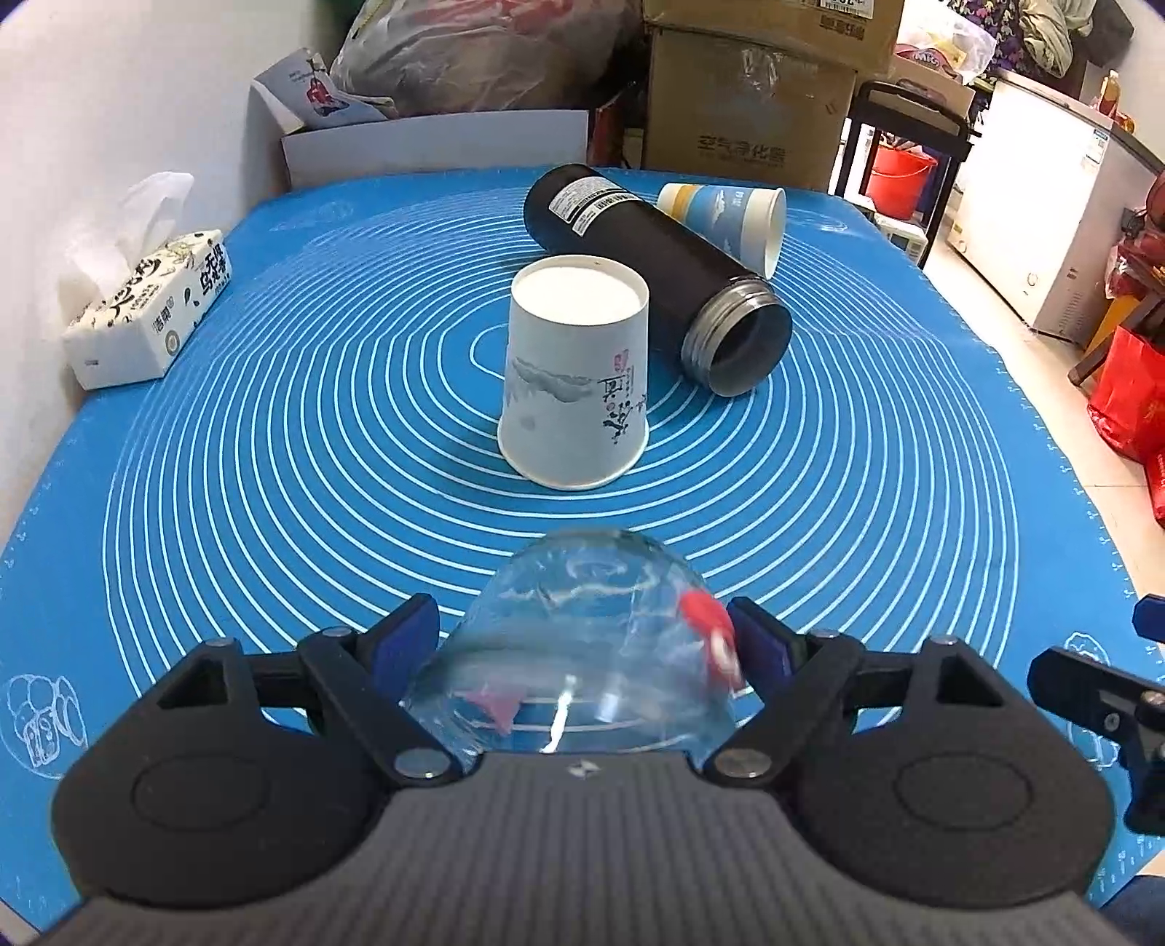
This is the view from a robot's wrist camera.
The estimate for the length of the white paper cup seen at <572, 428> is 0.097 meters.
In this image, the depth of the tissue box seen at <155, 316> is roughly 0.255 meters.
A grasp on the white paper cup seen at <572, 428> requires a jaw opening of about 0.055 meters.
Straight-line distance, the tissue box seen at <155, 316> to the white paper cup seen at <572, 428>: 0.285 meters.
